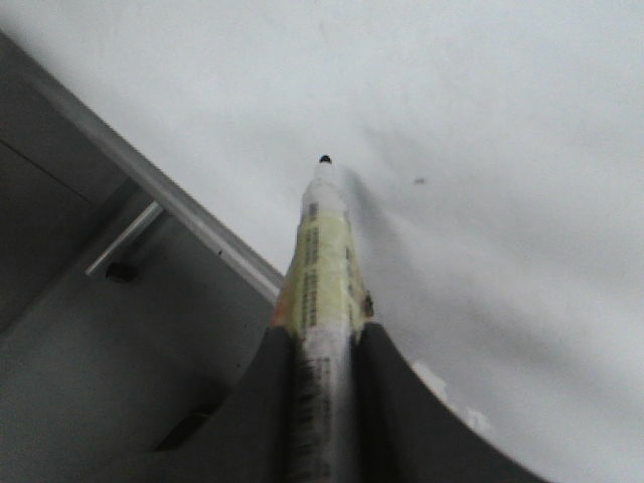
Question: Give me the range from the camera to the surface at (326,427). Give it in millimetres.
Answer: around 93 mm

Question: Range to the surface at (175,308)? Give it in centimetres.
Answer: around 117.3 cm

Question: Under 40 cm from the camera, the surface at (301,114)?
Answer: yes

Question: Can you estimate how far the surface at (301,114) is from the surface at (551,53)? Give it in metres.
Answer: around 0.102 m

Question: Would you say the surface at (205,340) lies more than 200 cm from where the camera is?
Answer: no

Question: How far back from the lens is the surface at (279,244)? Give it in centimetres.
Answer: around 25.3 cm

